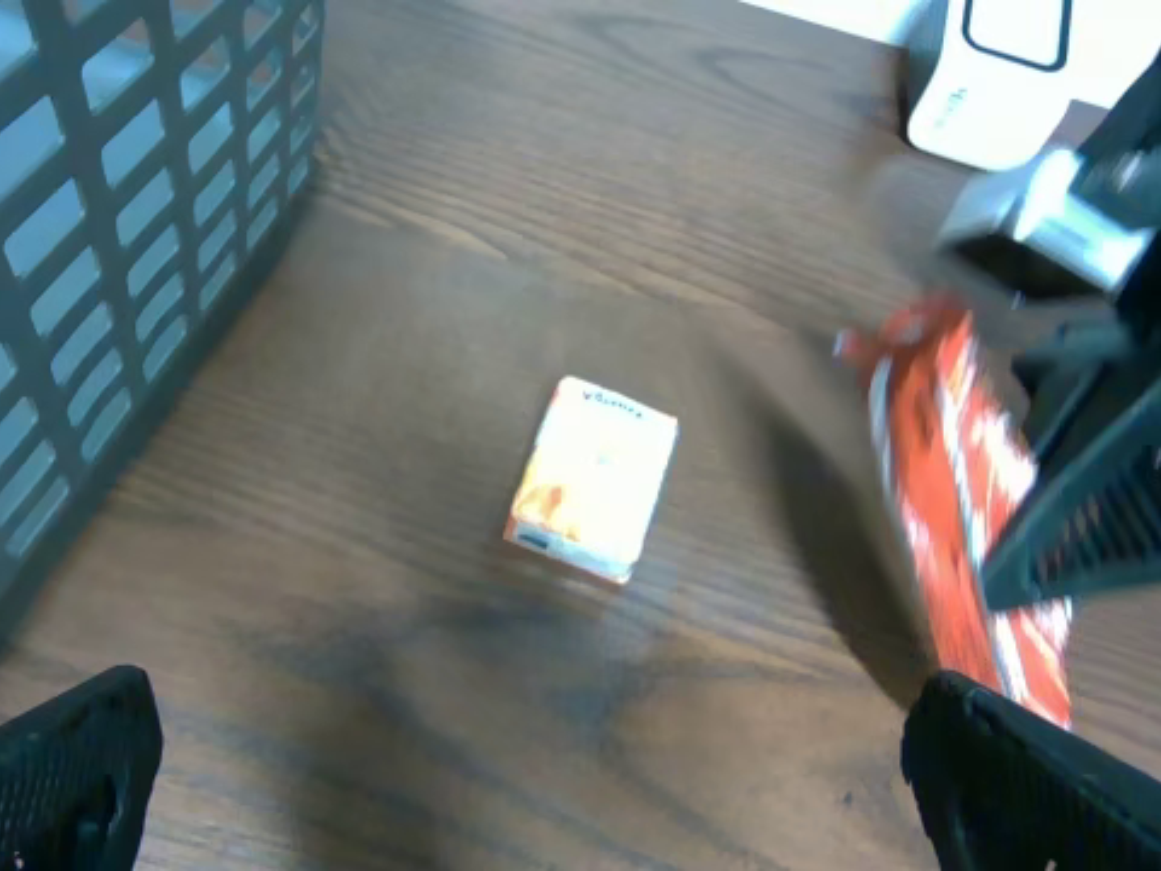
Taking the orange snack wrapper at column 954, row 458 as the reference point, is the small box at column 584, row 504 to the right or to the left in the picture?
Left
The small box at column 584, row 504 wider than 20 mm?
Yes
